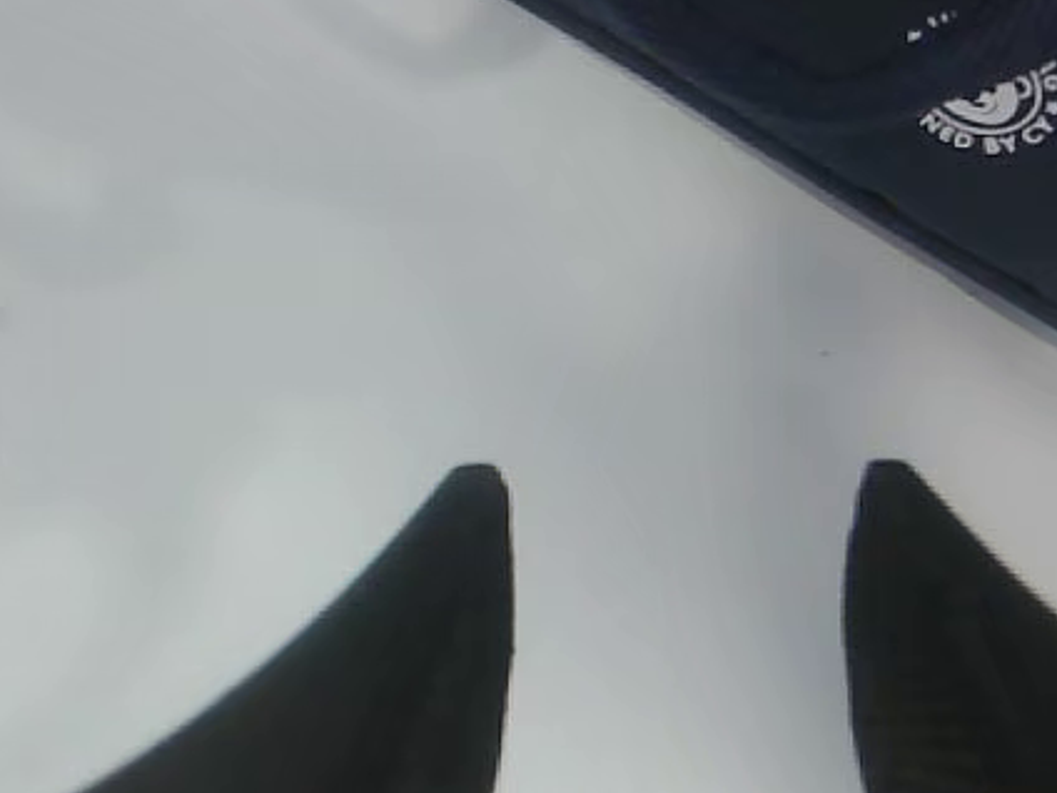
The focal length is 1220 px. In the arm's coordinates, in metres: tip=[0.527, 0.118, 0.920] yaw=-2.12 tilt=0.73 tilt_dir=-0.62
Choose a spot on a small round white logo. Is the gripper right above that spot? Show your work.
Small round white logo: pixel (1015, 115)
Going straight down, the gripper lands at: (619, 650)
Offset right in the image ≈ 0.071 m
Offset up in the image ≈ 0.096 m
Image right, in the arm's axes = (cos(yaw), sin(yaw)) = (cos(-2.12), sin(-2.12)) = (-0.522, -0.853)
Image up, in the arm's axes = (-sin(yaw), cos(yaw)) = (0.853, -0.522)
Move = offset right × image right + offset up × image up = 0.071 × (-0.522, -0.853) + 0.096 × (0.853, -0.522) = (0.045, -0.111) m
Target = tip + move = (0.527, 0.118) + (0.045, -0.111) = (0.572, 0.007) m
Distance to move = √(0.045² + (-0.111)²) = 0.120 m
Lined up (within 0.02 m)? 0.120 ≥ 0.02, so no
